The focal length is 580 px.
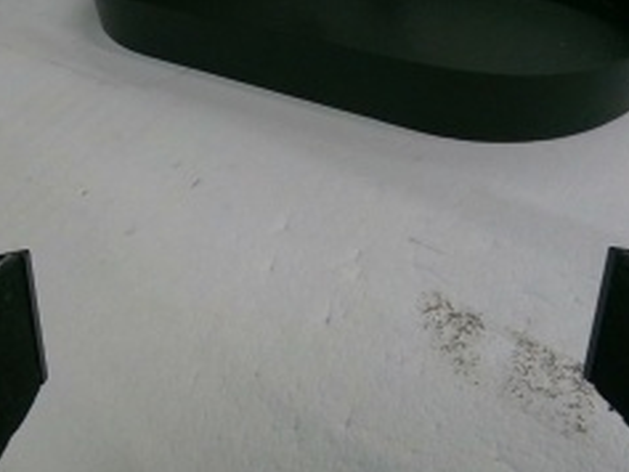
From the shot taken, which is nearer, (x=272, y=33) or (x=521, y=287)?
(x=521, y=287)

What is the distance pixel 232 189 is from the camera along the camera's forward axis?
0.708 feet

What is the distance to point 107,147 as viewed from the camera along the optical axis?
0.236m

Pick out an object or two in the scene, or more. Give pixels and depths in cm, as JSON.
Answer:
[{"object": "tray", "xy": [510, 96], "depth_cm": 21.6}]

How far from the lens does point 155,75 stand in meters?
0.273

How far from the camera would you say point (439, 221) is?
202 mm

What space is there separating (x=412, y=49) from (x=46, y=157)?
17.4cm

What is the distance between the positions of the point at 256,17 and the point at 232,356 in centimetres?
20.9

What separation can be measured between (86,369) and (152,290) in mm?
33

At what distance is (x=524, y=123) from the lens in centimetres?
22.3

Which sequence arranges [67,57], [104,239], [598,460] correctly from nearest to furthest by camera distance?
[598,460]
[104,239]
[67,57]

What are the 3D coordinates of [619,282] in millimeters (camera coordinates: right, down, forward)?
(42, 7, 85)

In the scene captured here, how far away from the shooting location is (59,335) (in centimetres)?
17.1

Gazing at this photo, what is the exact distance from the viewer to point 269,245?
0.195 meters

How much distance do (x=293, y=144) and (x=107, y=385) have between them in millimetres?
120

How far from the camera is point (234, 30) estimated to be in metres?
0.248

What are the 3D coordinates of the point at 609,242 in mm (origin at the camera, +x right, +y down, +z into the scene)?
(92, 2, 193)
